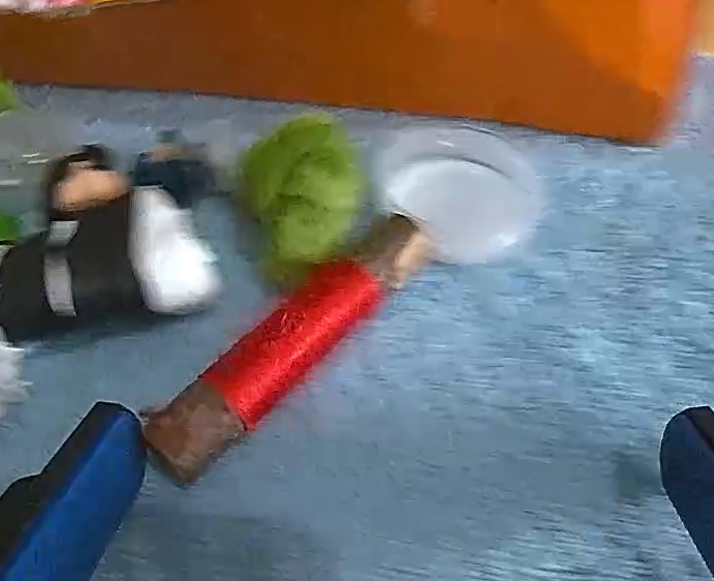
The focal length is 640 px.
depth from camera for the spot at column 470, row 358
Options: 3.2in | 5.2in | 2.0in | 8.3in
5.2in
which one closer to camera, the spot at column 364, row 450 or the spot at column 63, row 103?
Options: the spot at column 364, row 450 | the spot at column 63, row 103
the spot at column 364, row 450
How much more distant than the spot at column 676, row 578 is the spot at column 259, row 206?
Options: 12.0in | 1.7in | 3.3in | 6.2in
1.7in
